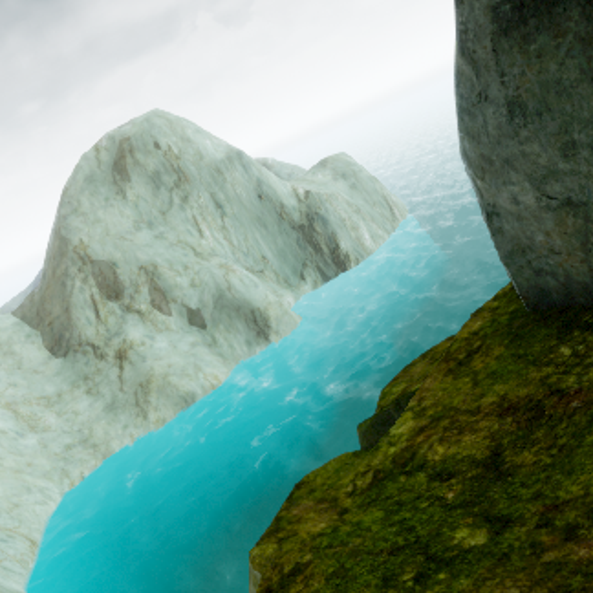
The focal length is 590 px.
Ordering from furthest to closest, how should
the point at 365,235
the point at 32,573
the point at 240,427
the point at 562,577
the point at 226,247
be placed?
the point at 365,235 > the point at 226,247 > the point at 240,427 > the point at 32,573 > the point at 562,577

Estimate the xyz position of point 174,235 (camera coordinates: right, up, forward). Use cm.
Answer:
(-698, 329, 3287)

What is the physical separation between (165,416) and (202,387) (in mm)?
2321

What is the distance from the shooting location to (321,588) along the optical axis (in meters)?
4.18

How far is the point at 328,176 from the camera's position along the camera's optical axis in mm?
42648

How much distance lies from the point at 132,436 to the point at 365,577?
22718mm

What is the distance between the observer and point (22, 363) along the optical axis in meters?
28.6

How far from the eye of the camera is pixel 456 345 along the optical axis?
21.4ft

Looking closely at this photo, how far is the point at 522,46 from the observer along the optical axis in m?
4.83

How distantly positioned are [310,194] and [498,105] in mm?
33170

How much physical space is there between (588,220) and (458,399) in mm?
1827

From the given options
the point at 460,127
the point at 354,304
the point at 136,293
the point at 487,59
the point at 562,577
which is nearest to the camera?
the point at 562,577

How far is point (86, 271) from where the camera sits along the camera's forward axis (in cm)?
3060

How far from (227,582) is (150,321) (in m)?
13.5

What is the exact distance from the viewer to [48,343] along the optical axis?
29.6 metres

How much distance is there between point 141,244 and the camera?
3175 centimetres

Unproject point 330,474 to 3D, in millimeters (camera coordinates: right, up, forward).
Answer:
(329, -1868, 5959)

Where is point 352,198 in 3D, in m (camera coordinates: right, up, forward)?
(3.55, 6.43, 41.68)

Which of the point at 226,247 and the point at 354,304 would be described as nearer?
the point at 226,247

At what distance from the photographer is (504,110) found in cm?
524

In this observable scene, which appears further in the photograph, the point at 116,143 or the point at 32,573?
the point at 116,143

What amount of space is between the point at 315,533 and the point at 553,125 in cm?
378

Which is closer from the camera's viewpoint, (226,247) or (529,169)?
(529,169)
